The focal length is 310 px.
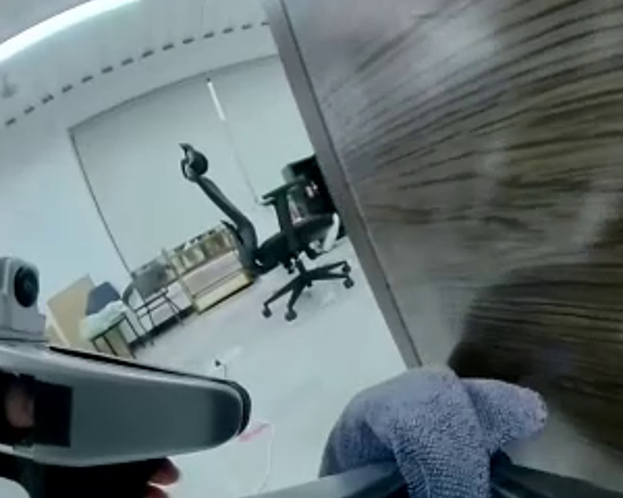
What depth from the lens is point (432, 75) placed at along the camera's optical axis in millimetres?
73

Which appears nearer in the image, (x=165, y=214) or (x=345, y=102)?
(x=345, y=102)

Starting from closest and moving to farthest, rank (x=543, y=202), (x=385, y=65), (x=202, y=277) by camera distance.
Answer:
(x=543, y=202) < (x=385, y=65) < (x=202, y=277)

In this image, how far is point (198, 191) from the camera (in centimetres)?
401.0

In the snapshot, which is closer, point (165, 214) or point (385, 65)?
point (385, 65)

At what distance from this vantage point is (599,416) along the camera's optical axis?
55mm

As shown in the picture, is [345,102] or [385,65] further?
[345,102]

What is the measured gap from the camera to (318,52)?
0.370ft

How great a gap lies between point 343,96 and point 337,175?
3.4 centimetres

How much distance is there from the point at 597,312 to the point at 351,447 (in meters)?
0.097

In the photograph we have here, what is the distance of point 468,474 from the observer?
0.199 ft

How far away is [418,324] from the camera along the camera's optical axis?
12.7 cm

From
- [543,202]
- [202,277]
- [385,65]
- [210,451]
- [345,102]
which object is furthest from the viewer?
[202,277]

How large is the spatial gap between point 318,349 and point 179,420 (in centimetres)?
127.7

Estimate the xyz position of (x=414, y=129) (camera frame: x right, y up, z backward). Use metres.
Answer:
(0.027, 0.035, -0.086)

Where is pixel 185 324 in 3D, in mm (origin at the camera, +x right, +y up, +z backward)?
(-1306, -720, -3325)

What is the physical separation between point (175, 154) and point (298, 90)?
4246 millimetres

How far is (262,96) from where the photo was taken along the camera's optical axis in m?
4.144

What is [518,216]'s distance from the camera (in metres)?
0.064

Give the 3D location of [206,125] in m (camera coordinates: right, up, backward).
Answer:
(-1.306, 1.469, -4.001)

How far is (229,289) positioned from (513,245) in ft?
12.296

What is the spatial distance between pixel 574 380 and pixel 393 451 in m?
0.059

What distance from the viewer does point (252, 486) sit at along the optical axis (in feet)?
2.541
